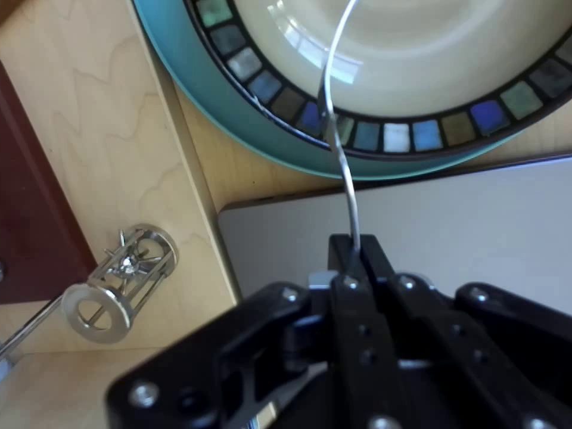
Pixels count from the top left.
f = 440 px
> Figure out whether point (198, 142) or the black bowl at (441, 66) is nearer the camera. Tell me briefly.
The black bowl at (441, 66), it seems.
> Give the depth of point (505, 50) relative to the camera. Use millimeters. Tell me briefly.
It's 218 millimetres away.
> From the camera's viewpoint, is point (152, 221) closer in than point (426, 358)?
No.
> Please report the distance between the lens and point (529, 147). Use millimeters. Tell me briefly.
Maybe 259 millimetres.
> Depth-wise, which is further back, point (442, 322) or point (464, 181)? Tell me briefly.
I think point (464, 181).
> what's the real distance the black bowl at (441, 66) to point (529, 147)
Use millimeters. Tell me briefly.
Best guess: 77 millimetres.
